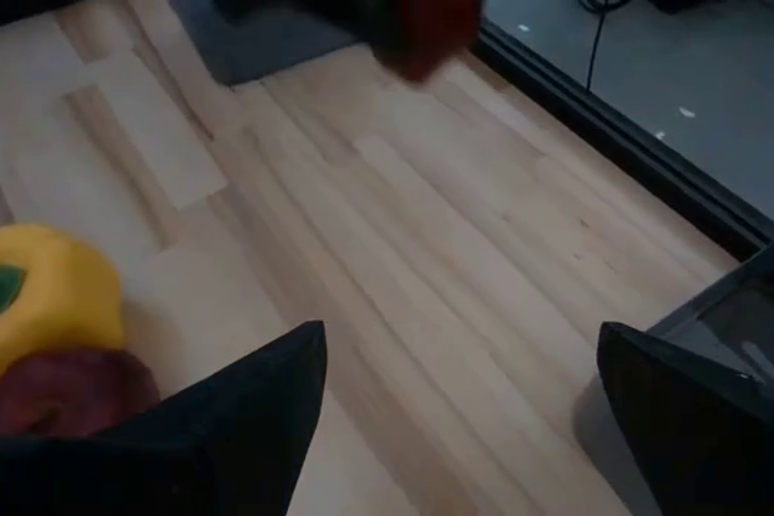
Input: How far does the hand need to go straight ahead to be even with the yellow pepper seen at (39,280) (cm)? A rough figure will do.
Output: Roughly 11 cm
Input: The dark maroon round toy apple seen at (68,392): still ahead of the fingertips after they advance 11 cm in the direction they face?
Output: No
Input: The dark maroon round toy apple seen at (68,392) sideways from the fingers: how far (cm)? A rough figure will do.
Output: Left 16 cm
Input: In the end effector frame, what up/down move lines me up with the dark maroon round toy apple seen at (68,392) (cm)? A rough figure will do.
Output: Down 7 cm
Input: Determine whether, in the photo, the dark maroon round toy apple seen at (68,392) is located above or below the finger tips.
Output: Below
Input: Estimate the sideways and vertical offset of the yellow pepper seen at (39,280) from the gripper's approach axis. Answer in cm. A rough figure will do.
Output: Left 19 cm, down 3 cm
